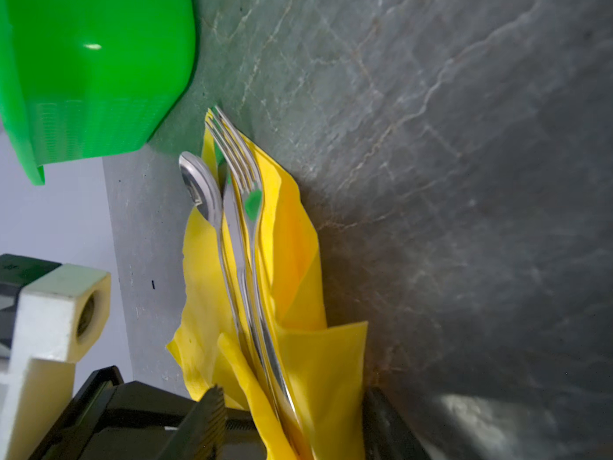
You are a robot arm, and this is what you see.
If the green perforated basket at (x=88, y=48) stays put, does the gripper need to shift left to align with it? True or false?
True

Would the fingertips end up short of the green perforated basket at (x=88, y=48) if the gripper moved forward exactly 3 inches? True or false?
True

Down or up in the image: which way moves the gripper away from the green perforated basket at (x=88, y=48)?
Down

